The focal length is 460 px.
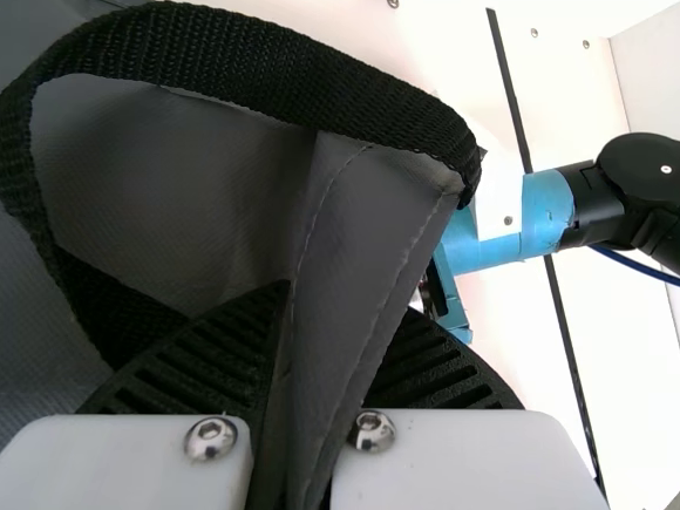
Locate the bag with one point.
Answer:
(366,231)

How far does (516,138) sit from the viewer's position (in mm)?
557

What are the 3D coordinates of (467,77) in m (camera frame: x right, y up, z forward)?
(0.147, 0.205, 0.523)

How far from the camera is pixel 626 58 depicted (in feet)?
2.373

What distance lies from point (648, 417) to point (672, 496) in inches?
4.59

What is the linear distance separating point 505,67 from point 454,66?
99 mm

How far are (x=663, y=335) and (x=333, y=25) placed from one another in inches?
25.83

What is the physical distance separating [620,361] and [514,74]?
1.343 ft

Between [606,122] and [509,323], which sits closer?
[509,323]

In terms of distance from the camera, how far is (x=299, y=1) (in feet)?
1.357

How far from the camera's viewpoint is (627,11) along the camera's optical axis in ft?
2.187

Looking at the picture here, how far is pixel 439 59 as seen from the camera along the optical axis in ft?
1.646

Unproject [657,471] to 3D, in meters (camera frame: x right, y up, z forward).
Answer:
(0.439, -0.300, 0.619)

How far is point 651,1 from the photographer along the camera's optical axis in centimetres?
65.5

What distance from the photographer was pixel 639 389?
2.051ft

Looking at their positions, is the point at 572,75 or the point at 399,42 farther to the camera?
the point at 572,75

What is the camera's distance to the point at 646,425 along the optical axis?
2.038 ft

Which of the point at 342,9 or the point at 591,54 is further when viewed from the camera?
the point at 591,54
